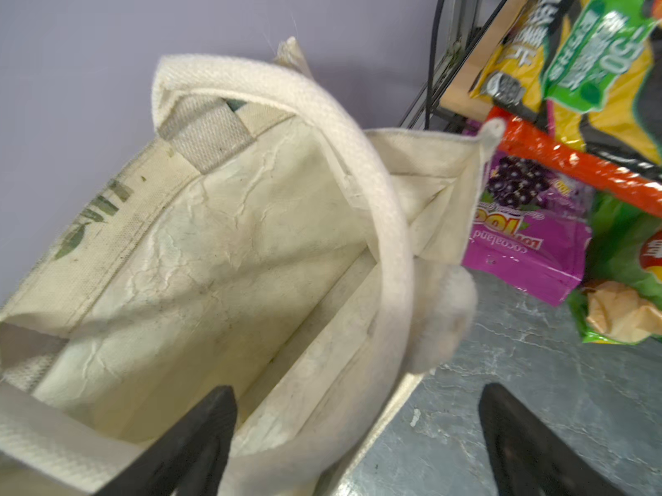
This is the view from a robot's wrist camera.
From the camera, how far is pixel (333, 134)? 10.0 cm.
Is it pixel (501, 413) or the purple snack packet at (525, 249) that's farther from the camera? The purple snack packet at (525, 249).
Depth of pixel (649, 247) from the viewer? 19.2 cm.
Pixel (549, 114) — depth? 13.5 cm.
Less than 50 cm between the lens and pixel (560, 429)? Yep.
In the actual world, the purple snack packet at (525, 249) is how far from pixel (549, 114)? 12.8 cm.
